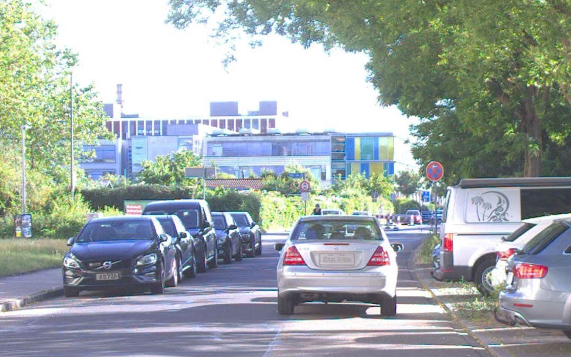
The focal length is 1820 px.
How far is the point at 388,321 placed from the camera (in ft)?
78.9

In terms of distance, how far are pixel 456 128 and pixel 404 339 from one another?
44.1 meters

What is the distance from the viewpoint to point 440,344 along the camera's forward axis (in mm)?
20117

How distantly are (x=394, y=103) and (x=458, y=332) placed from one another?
25.8m

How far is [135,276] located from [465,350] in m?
14.1

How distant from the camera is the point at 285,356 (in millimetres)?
18228

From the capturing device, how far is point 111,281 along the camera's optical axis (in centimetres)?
3274

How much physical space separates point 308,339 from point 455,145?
4511cm

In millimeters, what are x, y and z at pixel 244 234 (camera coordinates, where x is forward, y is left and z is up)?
(51605, 1158, -1592)

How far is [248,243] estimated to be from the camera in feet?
170

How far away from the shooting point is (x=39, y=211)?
231ft

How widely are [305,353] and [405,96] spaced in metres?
29.1

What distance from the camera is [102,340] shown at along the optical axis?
2028 centimetres

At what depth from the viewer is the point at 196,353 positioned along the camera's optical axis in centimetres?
1860

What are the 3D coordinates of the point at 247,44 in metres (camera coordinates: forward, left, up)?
(34.12, 0.72, 2.48)

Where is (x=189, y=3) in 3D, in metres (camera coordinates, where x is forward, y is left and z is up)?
(34.53, 1.81, 3.29)

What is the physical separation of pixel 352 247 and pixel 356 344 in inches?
185

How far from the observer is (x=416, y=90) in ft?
157
